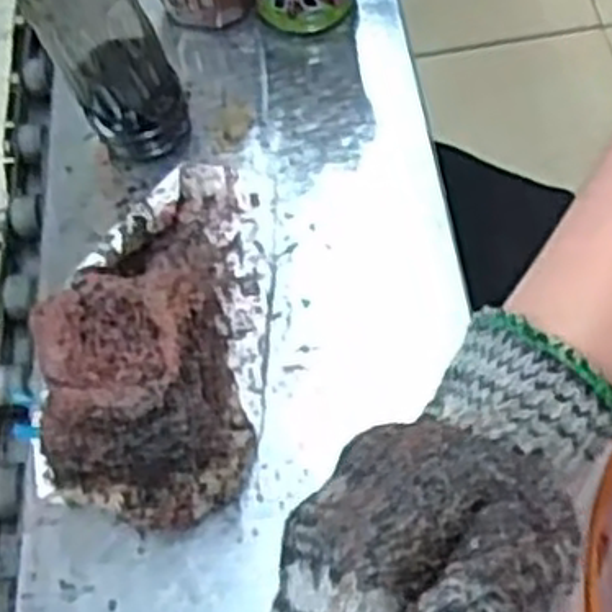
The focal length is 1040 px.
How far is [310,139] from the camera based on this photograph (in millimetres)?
611

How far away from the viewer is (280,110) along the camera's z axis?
622 mm

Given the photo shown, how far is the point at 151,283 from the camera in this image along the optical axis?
464mm

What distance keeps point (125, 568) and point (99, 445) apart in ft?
0.240

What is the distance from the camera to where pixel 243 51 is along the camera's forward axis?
0.649 m

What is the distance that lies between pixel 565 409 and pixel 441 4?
1342mm

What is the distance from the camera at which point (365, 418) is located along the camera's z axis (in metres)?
0.528

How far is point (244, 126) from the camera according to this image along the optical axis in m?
0.619

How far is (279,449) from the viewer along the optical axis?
1.702ft

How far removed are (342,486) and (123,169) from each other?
332 mm

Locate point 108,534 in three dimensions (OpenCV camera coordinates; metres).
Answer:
(-0.091, 0.103, 0.508)

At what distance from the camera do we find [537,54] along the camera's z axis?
152.8 cm

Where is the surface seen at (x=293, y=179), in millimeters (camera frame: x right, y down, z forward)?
(-7, -73, 593)

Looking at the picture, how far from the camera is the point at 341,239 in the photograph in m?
0.577

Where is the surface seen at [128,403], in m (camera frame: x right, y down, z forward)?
(-0.073, 0.039, 0.445)

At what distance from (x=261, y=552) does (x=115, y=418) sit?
0.102 metres
